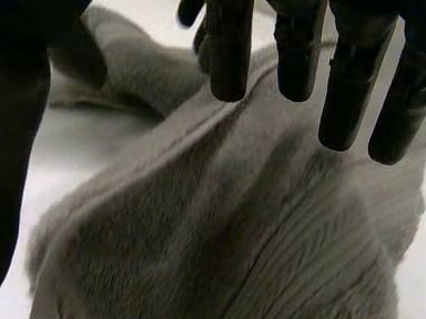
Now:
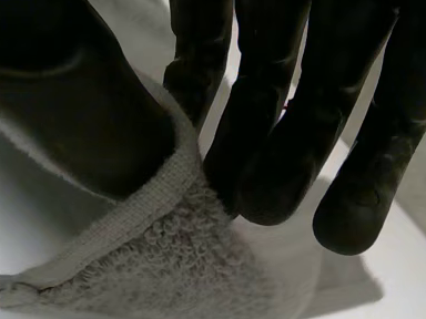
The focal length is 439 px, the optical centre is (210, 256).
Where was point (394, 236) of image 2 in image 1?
out of view
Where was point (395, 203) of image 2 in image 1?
out of view
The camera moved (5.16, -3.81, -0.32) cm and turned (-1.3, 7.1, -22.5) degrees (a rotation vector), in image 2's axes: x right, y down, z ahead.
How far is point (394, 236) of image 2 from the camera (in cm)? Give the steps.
In image 1: out of view, so can't triangulate
Estimated depth: about 57.1 cm
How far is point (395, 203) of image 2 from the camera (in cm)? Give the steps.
In image 1: out of view, so can't triangulate
Estimated depth: about 66.3 cm
